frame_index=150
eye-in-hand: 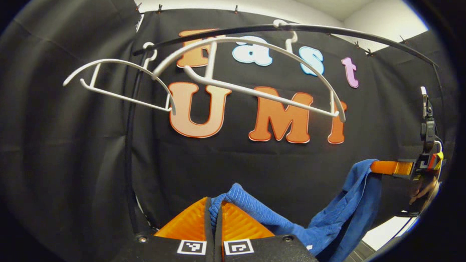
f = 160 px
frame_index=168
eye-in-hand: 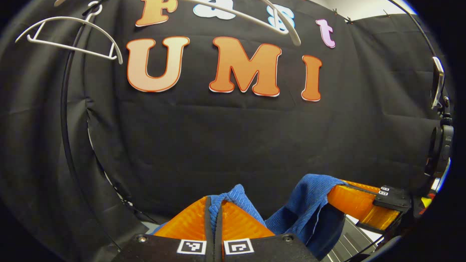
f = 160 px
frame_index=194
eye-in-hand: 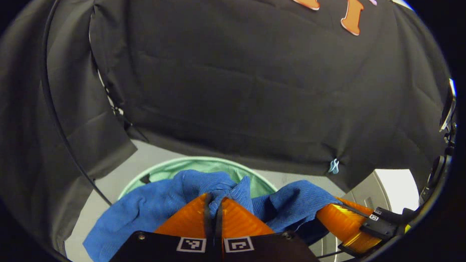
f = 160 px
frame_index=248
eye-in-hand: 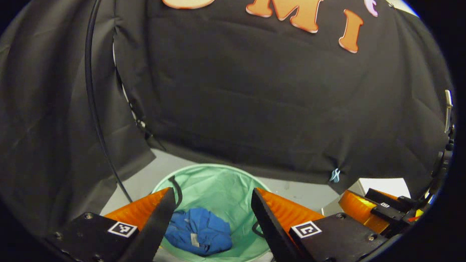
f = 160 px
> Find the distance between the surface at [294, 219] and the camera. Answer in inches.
4 inches
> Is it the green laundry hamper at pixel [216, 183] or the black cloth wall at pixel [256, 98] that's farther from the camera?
the black cloth wall
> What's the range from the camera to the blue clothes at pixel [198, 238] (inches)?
19 inches
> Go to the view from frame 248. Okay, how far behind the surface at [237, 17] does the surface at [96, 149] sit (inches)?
4 inches
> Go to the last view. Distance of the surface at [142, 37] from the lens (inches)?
24 inches
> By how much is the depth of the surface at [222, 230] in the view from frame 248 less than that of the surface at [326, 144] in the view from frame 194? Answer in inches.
19 inches
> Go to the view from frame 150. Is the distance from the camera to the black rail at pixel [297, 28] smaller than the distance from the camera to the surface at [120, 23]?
yep
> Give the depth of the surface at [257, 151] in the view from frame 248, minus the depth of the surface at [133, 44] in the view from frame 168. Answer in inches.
19 inches
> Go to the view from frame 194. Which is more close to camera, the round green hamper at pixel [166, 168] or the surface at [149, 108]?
the round green hamper at pixel [166, 168]
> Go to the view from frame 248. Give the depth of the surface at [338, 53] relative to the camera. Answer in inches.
25 inches
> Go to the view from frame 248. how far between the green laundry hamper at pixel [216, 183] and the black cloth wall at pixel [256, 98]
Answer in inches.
20 inches
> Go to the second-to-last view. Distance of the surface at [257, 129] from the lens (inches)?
35 inches
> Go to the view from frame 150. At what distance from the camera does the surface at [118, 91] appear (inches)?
28 inches
